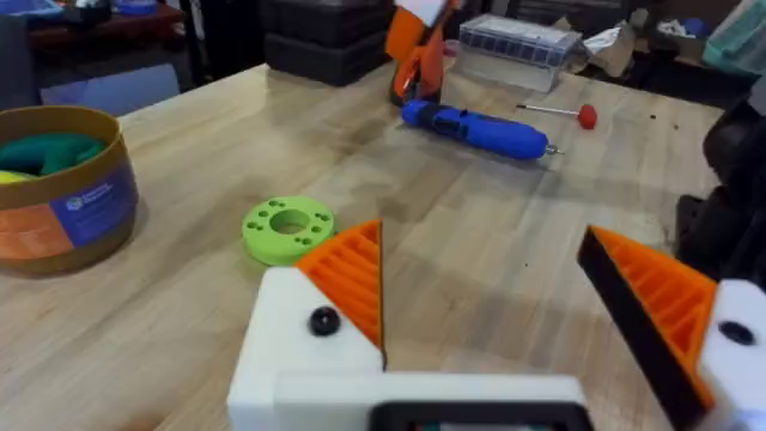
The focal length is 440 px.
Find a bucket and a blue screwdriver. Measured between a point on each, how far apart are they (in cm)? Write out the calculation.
Bucket: at (72, 210), depth: about 34.0 cm
Blue screwdriver: at (474, 128), depth: about 58.2 cm
Difference in the image plane: about 38.4 cm
Depth difference = 58.2 - 34.0 = 24.2 cm
Distance = sqrt(difference in the image plane^2 + depth difference^2) = sqrt(38.4^2 + 24.2^2) = 45.4 cm
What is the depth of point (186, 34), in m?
1.590
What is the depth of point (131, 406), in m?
0.287
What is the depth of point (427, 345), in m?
0.341
